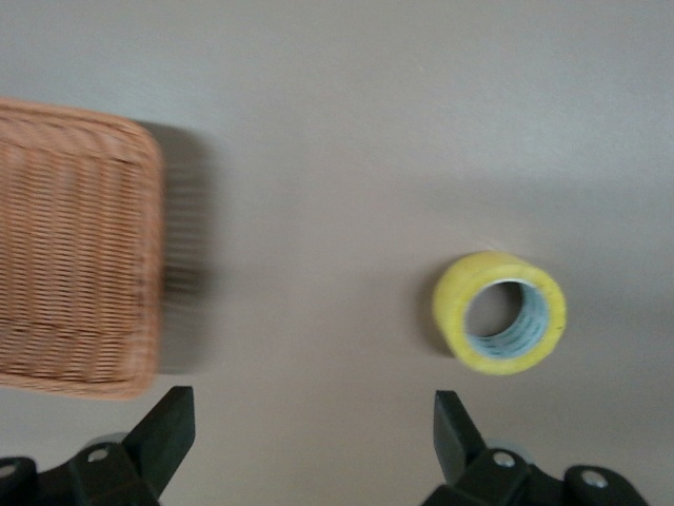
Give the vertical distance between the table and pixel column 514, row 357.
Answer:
4.3 cm
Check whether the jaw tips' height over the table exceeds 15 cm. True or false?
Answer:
True
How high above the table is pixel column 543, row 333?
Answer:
4.5 cm
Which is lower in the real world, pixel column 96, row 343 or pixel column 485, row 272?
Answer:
Pixel column 96, row 343
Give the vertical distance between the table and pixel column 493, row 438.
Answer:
0.0 cm
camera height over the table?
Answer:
38.8 cm
